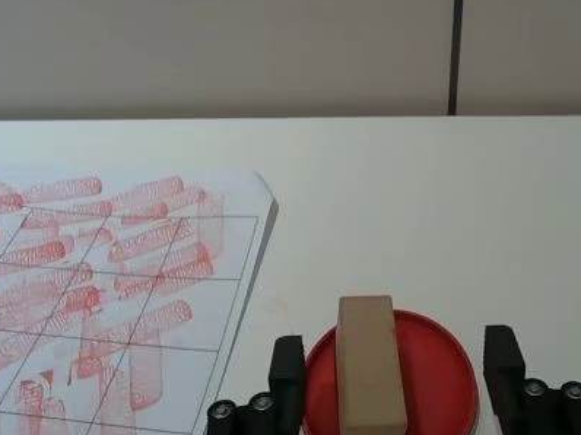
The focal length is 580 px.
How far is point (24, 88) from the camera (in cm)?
32.6
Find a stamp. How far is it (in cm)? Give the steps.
Position in the image: (368, 371)
Endpoints: (336, 380), (402, 376)
Size in the image = sqrt((402 - 336)^2 + (380 - 376)^2) = 66 px
Real size ≈ 2.1 cm
Distance from the camera = focal length * real size / size in the image = 580 * 2.1 / 66 = 18.5 cm
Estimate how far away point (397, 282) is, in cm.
25.5
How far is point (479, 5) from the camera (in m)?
0.280
